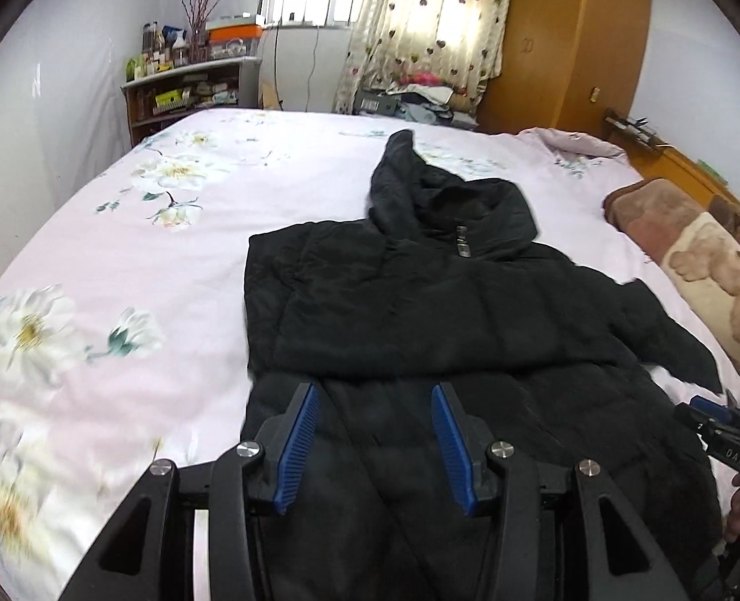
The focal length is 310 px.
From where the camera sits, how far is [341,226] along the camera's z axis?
0.304 m

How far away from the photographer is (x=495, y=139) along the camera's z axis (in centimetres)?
105.7

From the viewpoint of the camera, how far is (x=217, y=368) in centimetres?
23.7

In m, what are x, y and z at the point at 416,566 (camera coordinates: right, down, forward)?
(0.028, 0.163, 0.134)

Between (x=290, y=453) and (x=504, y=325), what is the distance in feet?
0.806

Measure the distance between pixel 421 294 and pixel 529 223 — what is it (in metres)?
0.277

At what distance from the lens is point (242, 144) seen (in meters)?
0.608

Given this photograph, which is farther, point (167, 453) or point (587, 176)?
point (587, 176)

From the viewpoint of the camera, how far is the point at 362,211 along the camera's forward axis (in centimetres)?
45.8

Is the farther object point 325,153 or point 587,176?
point 587,176

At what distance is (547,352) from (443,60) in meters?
1.996

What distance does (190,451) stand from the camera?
0.597 ft

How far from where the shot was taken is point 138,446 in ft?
0.553

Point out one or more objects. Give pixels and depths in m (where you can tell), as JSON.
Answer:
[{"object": "black hooded puffer jacket", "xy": [427, 327], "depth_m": 0.251}, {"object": "pink floral sheet", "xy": [104, 277]}, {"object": "wooden wardrobe", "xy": [567, 44]}]

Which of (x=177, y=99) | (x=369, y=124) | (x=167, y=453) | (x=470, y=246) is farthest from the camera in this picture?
(x=177, y=99)

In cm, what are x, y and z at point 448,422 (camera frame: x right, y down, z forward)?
(2.5, 3.9, 9.0)

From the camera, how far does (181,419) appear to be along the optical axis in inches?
7.78

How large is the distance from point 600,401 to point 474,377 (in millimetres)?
153
